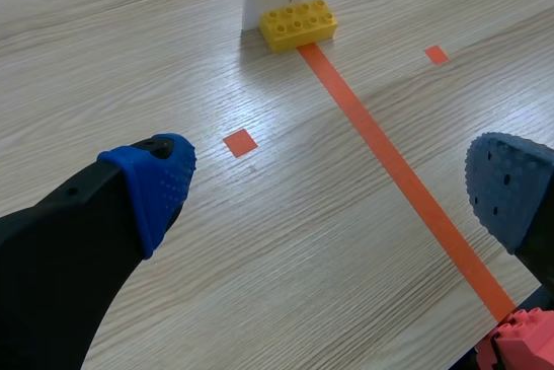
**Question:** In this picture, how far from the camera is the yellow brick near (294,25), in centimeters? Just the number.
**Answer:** 35.7

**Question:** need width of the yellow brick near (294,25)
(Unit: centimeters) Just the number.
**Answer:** 3.5

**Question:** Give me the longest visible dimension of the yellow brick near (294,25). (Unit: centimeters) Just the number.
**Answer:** 6.7

